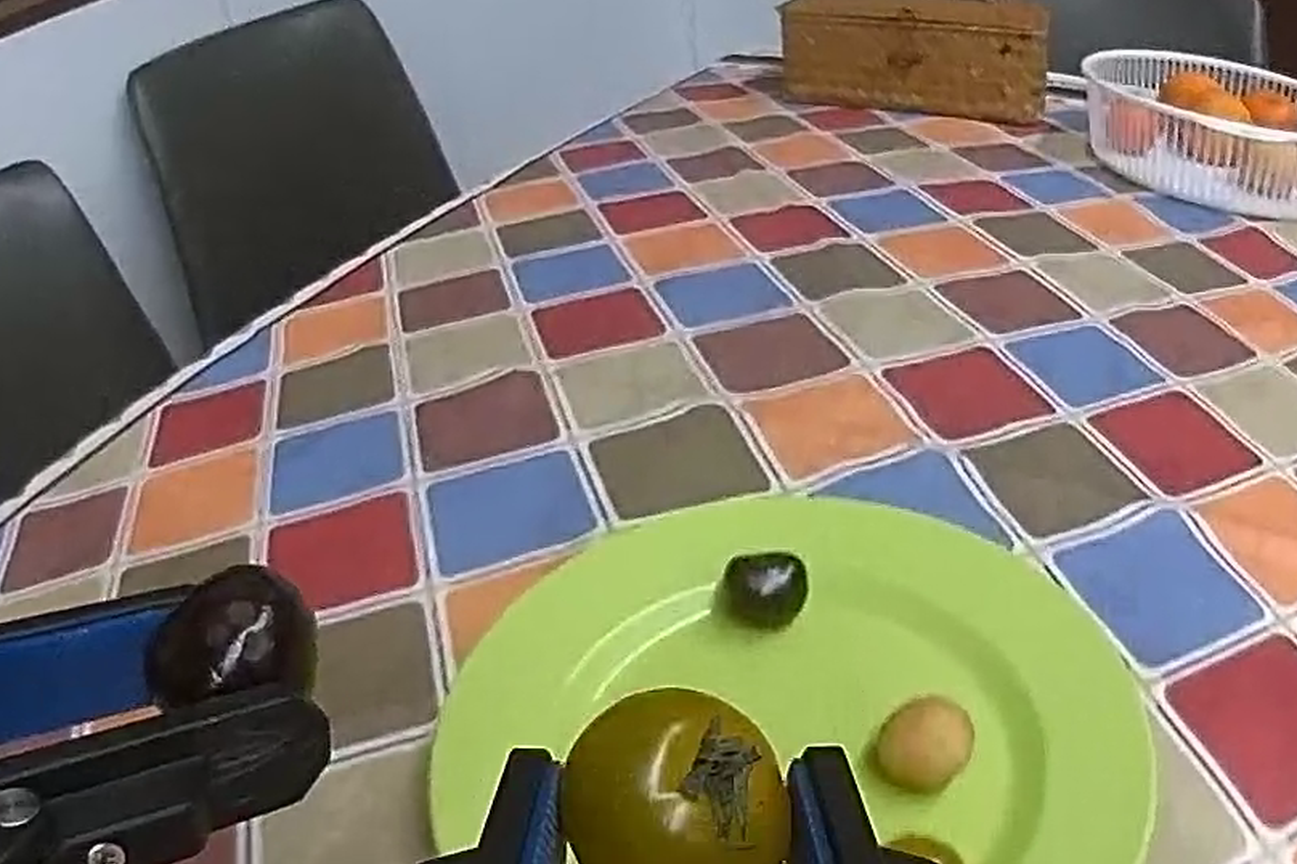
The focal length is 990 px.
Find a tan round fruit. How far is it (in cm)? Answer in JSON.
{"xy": [922, 739], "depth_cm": 27.6}
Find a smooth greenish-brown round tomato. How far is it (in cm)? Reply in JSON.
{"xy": [673, 790], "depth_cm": 10.9}
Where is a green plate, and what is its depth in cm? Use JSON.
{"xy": [914, 609], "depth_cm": 33.8}
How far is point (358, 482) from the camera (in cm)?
44.4
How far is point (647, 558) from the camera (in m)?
0.359
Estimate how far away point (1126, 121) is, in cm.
68.2
